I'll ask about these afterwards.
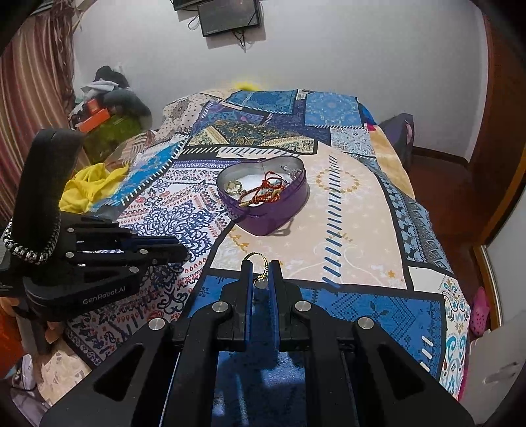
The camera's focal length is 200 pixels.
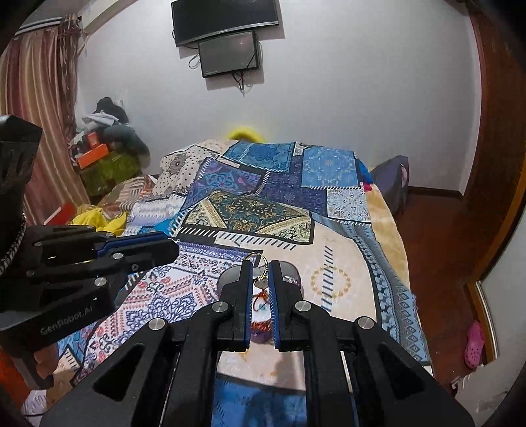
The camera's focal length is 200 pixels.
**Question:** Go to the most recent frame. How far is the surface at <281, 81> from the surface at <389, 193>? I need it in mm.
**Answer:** The distance is about 1009 millimeters.

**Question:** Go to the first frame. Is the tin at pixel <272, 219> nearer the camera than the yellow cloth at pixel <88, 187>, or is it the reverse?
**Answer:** The tin is closer.

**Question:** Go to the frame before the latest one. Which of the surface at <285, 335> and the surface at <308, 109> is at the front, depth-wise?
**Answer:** Going with the surface at <285, 335>.

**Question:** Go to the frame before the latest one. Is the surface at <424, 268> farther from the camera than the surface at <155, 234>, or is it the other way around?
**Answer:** It's the surface at <155, 234>.

